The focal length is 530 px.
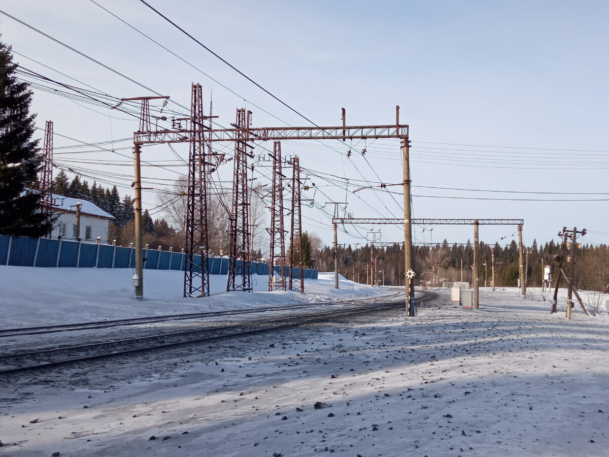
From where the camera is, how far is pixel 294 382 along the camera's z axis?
390 inches

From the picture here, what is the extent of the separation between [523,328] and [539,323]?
4.45 metres

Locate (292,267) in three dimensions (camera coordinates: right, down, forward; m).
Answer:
(-1.01, 3.18, 43.06)

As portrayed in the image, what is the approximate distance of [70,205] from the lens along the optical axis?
64.9m

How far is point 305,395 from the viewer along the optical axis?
8656mm

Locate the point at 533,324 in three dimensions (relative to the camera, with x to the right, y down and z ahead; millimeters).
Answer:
(10005, 4209, 23281)

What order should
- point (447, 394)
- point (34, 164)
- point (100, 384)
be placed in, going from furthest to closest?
1. point (34, 164)
2. point (100, 384)
3. point (447, 394)

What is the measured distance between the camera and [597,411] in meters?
6.89

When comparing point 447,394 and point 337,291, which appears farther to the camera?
point 337,291

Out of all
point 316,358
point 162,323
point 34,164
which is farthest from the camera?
point 34,164

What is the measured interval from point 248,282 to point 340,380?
33.7 metres

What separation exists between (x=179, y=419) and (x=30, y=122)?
130 ft

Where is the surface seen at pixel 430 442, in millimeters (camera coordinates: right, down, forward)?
(1345, 2282, 5676)

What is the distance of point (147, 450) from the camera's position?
607 cm

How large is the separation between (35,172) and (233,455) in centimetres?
3851

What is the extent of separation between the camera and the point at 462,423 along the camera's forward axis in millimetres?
6340

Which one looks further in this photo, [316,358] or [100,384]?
[316,358]

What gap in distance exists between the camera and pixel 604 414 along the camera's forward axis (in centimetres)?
675

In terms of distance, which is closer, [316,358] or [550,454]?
[550,454]

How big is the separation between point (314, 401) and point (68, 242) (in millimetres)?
34965

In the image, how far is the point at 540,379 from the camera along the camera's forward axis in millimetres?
9094

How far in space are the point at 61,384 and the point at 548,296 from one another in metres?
69.1

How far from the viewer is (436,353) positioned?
1313 cm
